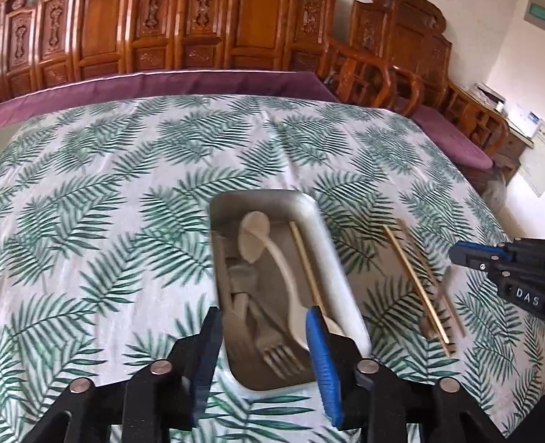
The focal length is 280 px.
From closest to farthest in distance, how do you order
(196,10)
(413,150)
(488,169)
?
1. (413,150)
2. (196,10)
3. (488,169)

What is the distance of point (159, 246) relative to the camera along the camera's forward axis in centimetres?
30.2

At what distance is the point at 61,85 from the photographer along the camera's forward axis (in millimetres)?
875

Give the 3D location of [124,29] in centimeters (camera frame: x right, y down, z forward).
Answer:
(-62.3, -85.4, 86.9)

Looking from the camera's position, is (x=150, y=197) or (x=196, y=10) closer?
(x=150, y=197)

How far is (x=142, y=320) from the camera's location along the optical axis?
9.38 inches

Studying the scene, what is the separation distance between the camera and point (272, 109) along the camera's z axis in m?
0.590

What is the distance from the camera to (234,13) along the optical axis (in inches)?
37.94

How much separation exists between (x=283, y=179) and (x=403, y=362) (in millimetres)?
301

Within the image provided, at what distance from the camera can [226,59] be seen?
3.548 ft

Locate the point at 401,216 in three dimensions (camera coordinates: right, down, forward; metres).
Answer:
(0.208, -0.011, 0.418)

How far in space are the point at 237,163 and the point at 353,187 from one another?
0.625ft

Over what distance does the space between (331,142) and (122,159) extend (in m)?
0.387

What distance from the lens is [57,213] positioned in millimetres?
300

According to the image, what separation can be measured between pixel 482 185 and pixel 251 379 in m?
1.464

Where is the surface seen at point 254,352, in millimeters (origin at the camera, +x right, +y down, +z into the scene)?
(-16, 120, 237)

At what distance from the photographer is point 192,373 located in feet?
0.261

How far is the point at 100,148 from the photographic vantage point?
40.9 centimetres

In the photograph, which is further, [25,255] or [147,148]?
[147,148]

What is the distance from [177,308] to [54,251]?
18.2 cm

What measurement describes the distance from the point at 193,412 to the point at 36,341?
0.259 m

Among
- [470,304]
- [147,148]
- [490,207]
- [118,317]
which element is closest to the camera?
[118,317]

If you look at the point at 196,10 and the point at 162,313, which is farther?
the point at 196,10
